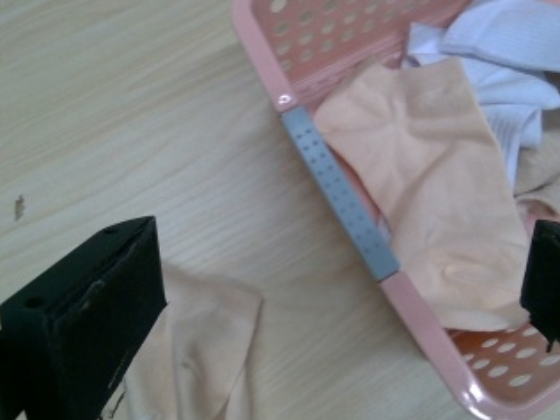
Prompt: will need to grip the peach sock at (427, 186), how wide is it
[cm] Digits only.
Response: 7.1

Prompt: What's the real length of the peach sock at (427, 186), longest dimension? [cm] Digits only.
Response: 17.1

